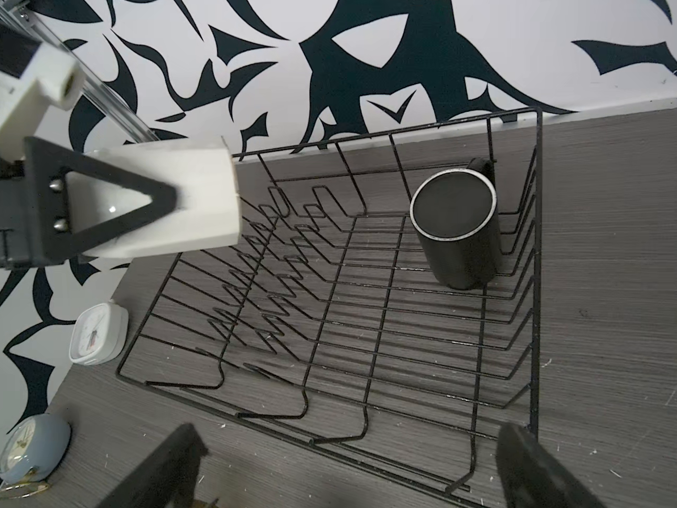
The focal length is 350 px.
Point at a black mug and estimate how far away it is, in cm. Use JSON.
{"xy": [457, 226], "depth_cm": 32.0}
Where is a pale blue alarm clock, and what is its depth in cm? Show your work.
Position in the image: (33, 447)
Opposite edges: (7, 438), (59, 463)
Size in the image = sqrt((59 - 7)**2 + (463 - 438)**2) = 58 px
Physical size ~ 9.2 cm
Distance = focal length * physical size / size in the image = 350 * 9.2 / 58 = 55.5 cm
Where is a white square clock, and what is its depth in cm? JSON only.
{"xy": [98, 331], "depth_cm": 61.5}
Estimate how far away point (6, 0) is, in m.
0.596
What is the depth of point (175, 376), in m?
0.536
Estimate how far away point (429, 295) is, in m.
0.429
